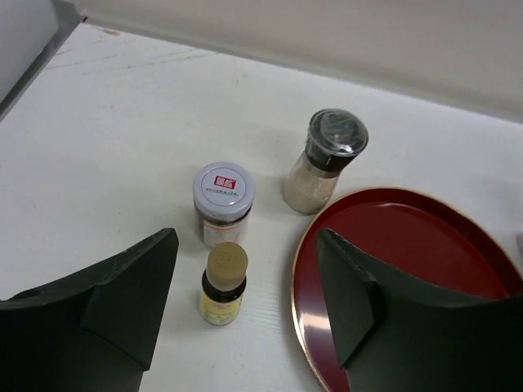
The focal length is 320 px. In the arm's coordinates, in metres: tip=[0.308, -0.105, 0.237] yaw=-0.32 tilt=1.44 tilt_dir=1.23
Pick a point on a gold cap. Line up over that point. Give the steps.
Gold cap: at (225, 269)
Where the gripper would land: (223, 300)
Gap right in the image ~ -0.003 m
Gap up in the image ~ 0.011 m
Image right, in the arm's axes = (cos(yaw), sin(yaw)) = (cos(-0.32), sin(-0.32)) = (0.949, -0.315)
Image up, in the arm's axes = (-sin(yaw), cos(yaw)) = (0.315, 0.949)
Move = gap right * image right + gap up * image up = -0.003 * (0.949, -0.315) + 0.011 * (0.315, 0.949) = (0.001, 0.011) m
Target = tip + move = (0.308, -0.105) + (0.001, 0.011) = (0.309, -0.094) m
Distance to move = sqrt(0.001**2 + 0.011**2) = 0.011 m
Lined up before the move (within 0.02 m)? 0.011 < 0.02, so yes
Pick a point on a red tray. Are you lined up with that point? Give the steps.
Red tray: at (402, 226)
Where the gripper would land: (223, 300)
Gap right in the image ~ 0.244 m
Gap up in the image ~ 0.132 m
Image right, in the arm's axes = (cos(yaw), sin(yaw)) = (cos(-0.32), sin(-0.32)) = (0.949, -0.315)
Image up, in the arm's axes = (-sin(yaw), cos(yaw)) = (0.315, 0.949)
Move = gap right * image right + gap up * image up = 0.244 * (0.949, -0.315) + 0.132 * (0.315, 0.949) = (0.273, 0.048) m
Target = tip + move = (0.308, -0.105) + (0.273, 0.048) = (0.581, -0.057) m
Distance to move = sqrt(0.273**2 + 0.048**2) = 0.277 m
Lined up (within 0.02 m)? 0.277 >= 0.02, so no
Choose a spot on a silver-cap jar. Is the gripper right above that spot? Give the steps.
Silver-cap jar: at (224, 187)
Where the gripper would land: (223, 300)
Gap right in the image ~ -0.004 m
Gap up in the image ~ 0.113 m
Image right, in the arm's axes = (cos(yaw), sin(yaw)) = (cos(-0.32), sin(-0.32)) = (0.949, -0.315)
Image up, in the arm's axes = (-sin(yaw), cos(yaw)) = (0.315, 0.949)
Move = gap right * image right + gap up * image up = -0.004 * (0.949, -0.315) + 0.113 * (0.315, 0.949) = (0.032, 0.108) m
Target = tip + move = (0.308, -0.105) + (0.032, 0.108) = (0.340, 0.003) m
Distance to move = sqrt(0.032**2 + 0.108**2) = 0.113 m
Lined up (within 0.02 m)? 0.113 >= 0.02, so no
